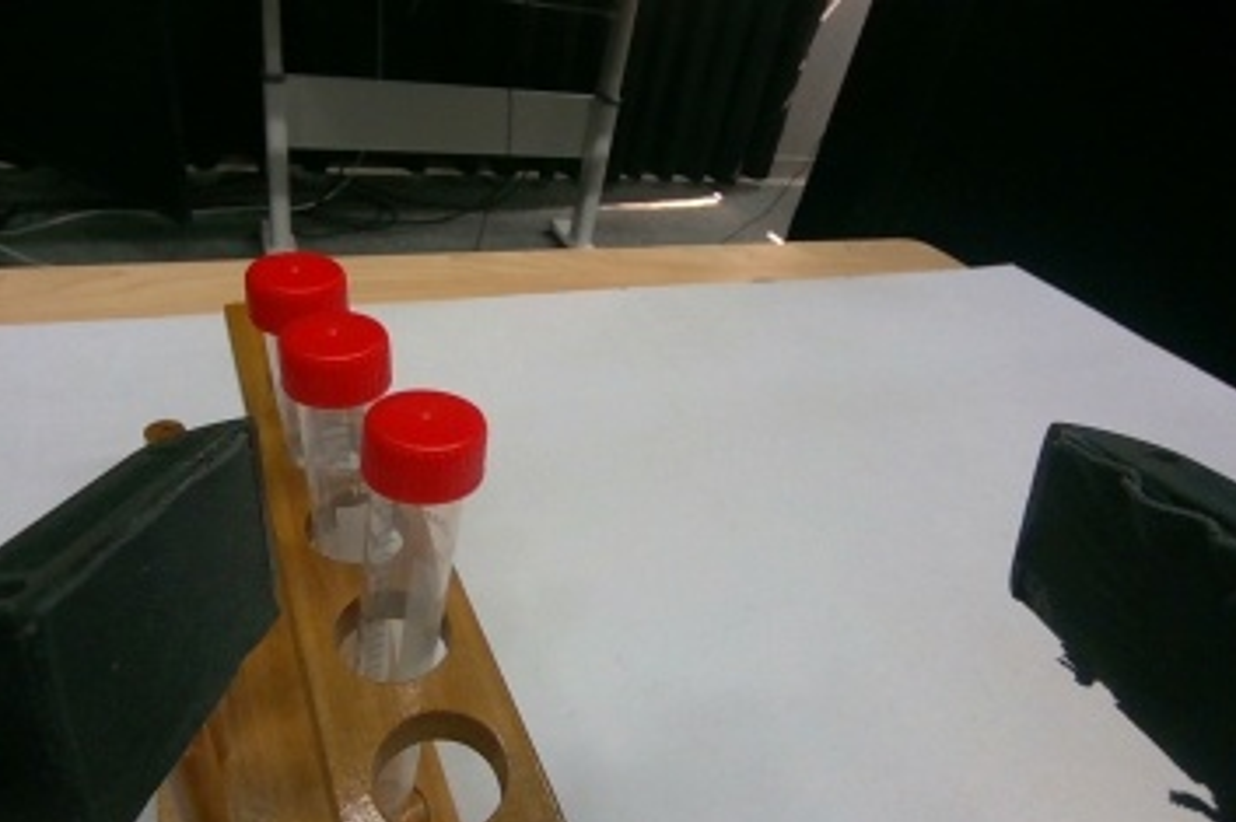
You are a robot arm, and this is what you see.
Measured across, the red cap at 425,445 comes to 20 millimeters.
distance from the wooden tube rack at 309,725 to the red cap at 425,445 is roughly 62 millimeters
